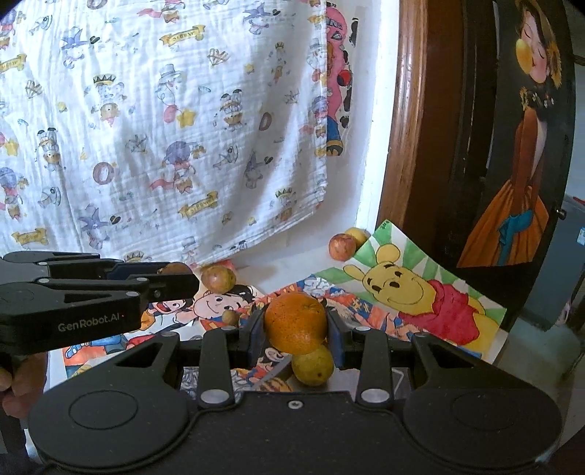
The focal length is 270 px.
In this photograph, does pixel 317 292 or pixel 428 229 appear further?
pixel 428 229

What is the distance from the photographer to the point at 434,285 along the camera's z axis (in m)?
0.551

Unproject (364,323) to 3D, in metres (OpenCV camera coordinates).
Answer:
(0.117, 0.122, 0.443)

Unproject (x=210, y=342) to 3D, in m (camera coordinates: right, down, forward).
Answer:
(-0.028, 0.030, 0.086)

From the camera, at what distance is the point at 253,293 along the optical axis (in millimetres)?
506

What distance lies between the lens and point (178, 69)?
318 millimetres

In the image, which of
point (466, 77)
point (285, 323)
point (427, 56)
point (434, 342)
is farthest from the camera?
point (466, 77)

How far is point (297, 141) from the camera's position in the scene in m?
0.496

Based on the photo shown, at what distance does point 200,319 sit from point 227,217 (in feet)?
0.626

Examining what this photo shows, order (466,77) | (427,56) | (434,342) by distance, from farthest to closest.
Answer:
(466,77)
(427,56)
(434,342)

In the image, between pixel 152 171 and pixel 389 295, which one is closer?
pixel 152 171

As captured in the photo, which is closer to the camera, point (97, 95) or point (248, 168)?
point (97, 95)

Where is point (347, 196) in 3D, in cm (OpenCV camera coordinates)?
(13.2, -14.0, 67.8)

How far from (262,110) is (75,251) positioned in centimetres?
39.6

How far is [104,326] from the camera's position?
0.329 ft

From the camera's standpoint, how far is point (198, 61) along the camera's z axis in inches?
12.93

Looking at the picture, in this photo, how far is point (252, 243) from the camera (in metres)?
0.542

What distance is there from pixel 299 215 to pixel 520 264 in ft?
3.533

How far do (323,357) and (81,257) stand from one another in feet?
0.924

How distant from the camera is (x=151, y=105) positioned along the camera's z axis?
322 millimetres

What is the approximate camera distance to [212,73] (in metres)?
0.347

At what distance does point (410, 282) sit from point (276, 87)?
19.13 inches

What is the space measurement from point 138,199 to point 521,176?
3.727ft
